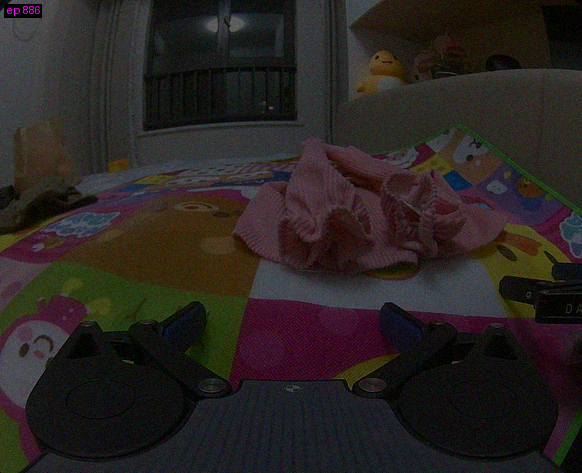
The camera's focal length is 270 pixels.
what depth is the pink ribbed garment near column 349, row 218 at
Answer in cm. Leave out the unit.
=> 16.5
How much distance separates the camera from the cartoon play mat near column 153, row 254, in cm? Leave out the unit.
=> 19.5
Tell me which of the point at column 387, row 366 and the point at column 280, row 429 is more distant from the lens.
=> point at column 387, row 366
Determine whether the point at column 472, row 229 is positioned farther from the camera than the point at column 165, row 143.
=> no
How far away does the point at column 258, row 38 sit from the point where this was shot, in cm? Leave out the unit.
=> 192.8
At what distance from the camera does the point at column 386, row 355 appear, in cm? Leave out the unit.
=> 13.5
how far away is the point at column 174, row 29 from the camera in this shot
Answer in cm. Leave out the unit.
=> 172.9
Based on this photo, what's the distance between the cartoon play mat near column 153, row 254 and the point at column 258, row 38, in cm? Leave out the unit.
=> 252.6
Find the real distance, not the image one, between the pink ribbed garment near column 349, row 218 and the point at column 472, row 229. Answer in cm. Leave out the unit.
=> 16.9
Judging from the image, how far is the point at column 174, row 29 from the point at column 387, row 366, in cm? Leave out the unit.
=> 278.1
